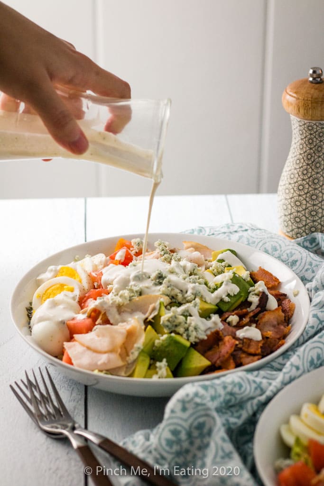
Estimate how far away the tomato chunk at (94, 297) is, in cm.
75.9
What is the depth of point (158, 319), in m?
0.696
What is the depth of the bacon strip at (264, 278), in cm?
80.9
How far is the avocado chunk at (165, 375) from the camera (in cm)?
66.4
